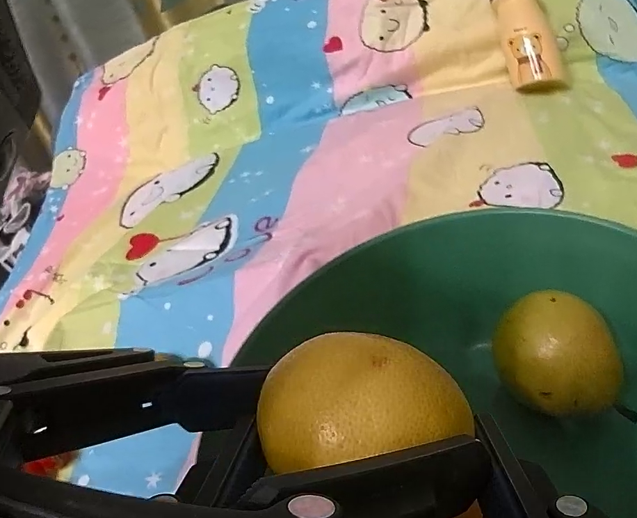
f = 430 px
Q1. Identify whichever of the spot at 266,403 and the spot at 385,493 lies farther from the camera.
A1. The spot at 266,403

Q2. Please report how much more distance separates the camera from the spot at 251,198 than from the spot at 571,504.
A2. Approx. 0.376 m

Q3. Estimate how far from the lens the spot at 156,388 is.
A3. Approx. 0.114 m

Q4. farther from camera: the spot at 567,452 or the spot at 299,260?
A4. The spot at 299,260

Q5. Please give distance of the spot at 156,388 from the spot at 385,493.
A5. Approx. 0.077 m

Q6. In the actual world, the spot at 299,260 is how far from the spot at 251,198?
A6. Approx. 0.172 m

